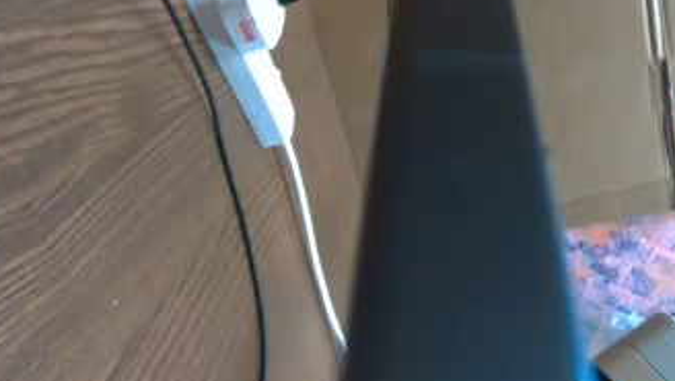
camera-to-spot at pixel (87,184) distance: 36.1 cm
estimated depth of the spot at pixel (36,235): 31.7 cm
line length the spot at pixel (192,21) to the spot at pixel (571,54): 53.7 cm
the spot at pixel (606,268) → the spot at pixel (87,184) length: 81.6 cm
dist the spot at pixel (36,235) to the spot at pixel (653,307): 92.1 cm
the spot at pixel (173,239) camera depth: 43.2 cm
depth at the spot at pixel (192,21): 52.3 cm
